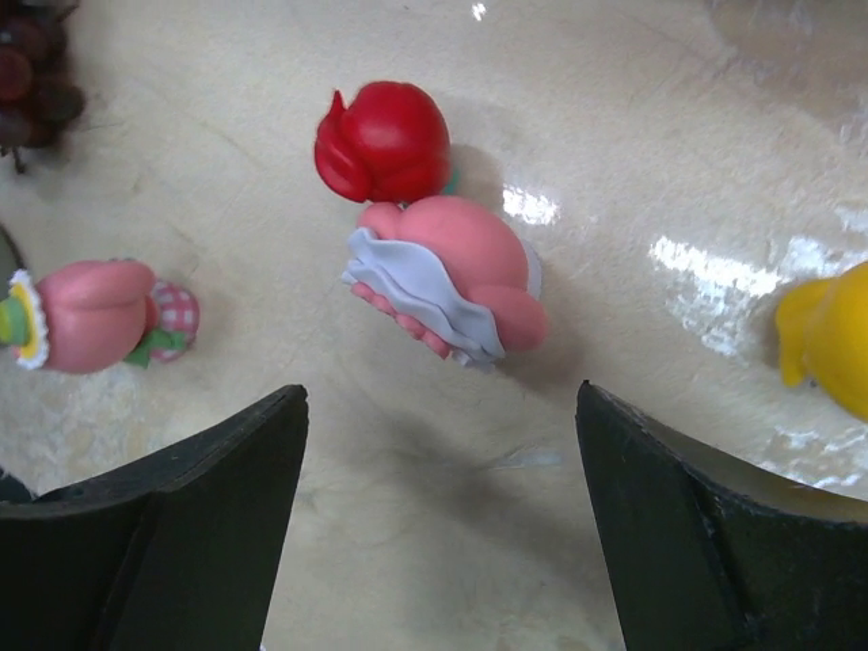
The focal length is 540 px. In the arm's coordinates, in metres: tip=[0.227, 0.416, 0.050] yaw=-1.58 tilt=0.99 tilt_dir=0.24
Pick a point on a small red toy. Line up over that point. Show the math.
Small red toy: pixel (381, 149)
Where the gripper would land: (475, 393)
Offset right in the picture ≈ -0.009 m
Offset up in the picture ≈ 0.066 m
Picture right, in the arm's axes = (cos(yaw), sin(yaw)) = (cos(-1.58), sin(-1.58)) = (-0.009, -1.000)
Picture up, in the arm's axes = (-sin(yaw), cos(yaw)) = (1.000, -0.009)
Move = offset right × picture right + offset up × picture up = -0.009 × (-0.009, -1.000) + 0.066 × (1.000, -0.009) = (0.066, 0.008) m
Target = tip + move = (0.227, 0.416) + (0.066, 0.008) = (0.293, 0.424) m
Length of the move = √(0.066² + 0.008²) = 0.066 m
Lined up already (within 0.02 m)? 0.066 ≥ 0.02, so no
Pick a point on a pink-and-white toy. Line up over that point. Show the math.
Pink-and-white toy: pixel (441, 265)
Where the gripper would land: (475, 393)
Offset right in the picture ≈ 0.012 m (measured in the arm's xy plane; from this camera angle, the point appears left of the landing spot)
Offset up in the picture ≈ 0.032 m
Picture right, in the arm's axes = (cos(yaw), sin(yaw)) = (cos(-1.58), sin(-1.58)) = (-0.009, -1.000)
Picture up, in the arm's axes = (-sin(yaw), cos(yaw)) = (1.000, -0.009)
Move = offset right × picture right + offset up × picture up = 0.012 × (-0.009, -1.000) + 0.032 × (1.000, -0.009) = (0.032, -0.012) m
Target = tip + move = (0.227, 0.416) + (0.032, -0.012) = (0.259, 0.404) m
Length of the move = √(0.032² + (-0.012)²) = 0.034 m
Lined up already (within 0.02 m)? 0.034 ≥ 0.02, so no
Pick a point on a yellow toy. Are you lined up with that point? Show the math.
Yellow toy: pixel (821, 319)
Where the gripper would land: (475, 393)
Offset right in the picture ≈ 0.091 m
Offset up in the picture ≈ 0.019 m
Picture right, in the arm's axes = (cos(yaw), sin(yaw)) = (cos(-1.58), sin(-1.58)) = (-0.009, -1.000)
Picture up, in the arm's axes = (-sin(yaw), cos(yaw)) = (1.000, -0.009)
Move = offset right × picture right + offset up × picture up = 0.091 × (-0.009, -1.000) + 0.019 × (1.000, -0.009) = (0.018, -0.091) m
Target = tip + move = (0.227, 0.416) + (0.018, -0.091) = (0.245, 0.325) m
Length of the move = √(0.018² + (-0.091)²) = 0.093 m
Lined up (within 0.02 m)? 0.093 ≥ 0.02, so no
